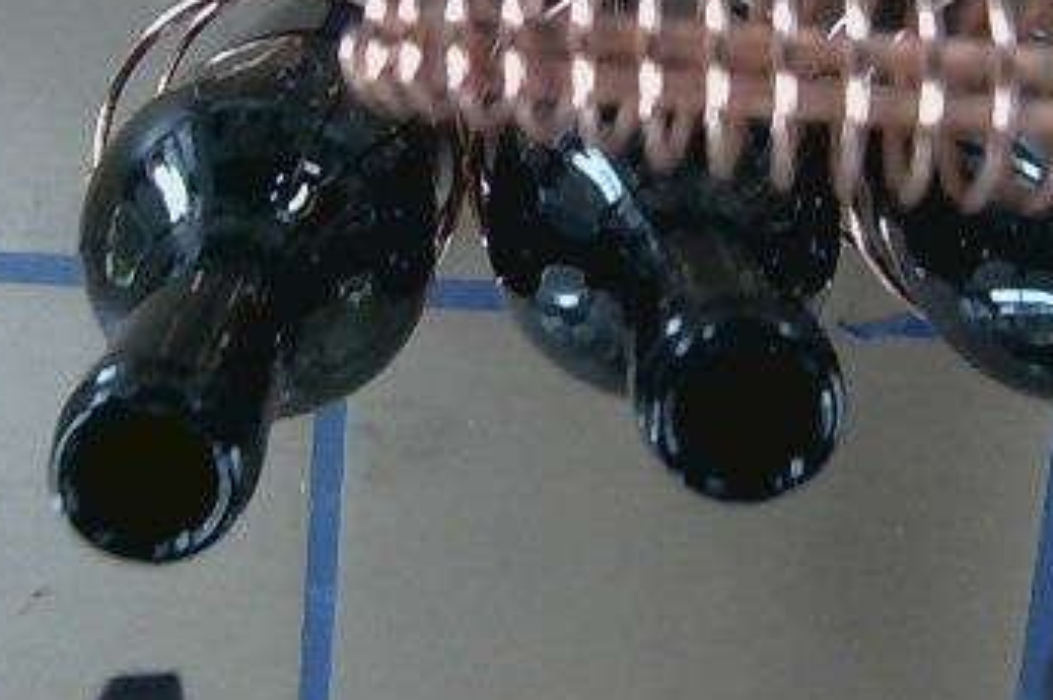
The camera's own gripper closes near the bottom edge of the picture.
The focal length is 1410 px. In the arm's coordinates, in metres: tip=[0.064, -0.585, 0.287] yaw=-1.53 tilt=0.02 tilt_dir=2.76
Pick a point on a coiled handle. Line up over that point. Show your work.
Coiled handle: pixel (887, 68)
Where the gripper would land: (549, 261)
Gap right in the picture ≈ 0.030 m
Gap up in the picture ≈ 0.071 m
Picture right, in the arm's axes = (cos(yaw), sin(yaw)) = (cos(-1.53), sin(-1.53)) = (0.041, -0.999)
Picture up, in the arm's axes = (-sin(yaw), cos(yaw)) = (0.999, 0.041)
Move = gap right × picture right + gap up × picture up = 0.030 × (0.041, -0.999) + 0.071 × (0.999, 0.041) = (0.072, -0.027) m
Goal = tip + move = (0.064, -0.585) + (0.072, -0.027) = (0.136, -0.612) m
Distance to move = √(0.072² + (-0.027)²) = 0.077 m
Already lined up (within 0.02 m)? 0.077 ≥ 0.02, so no
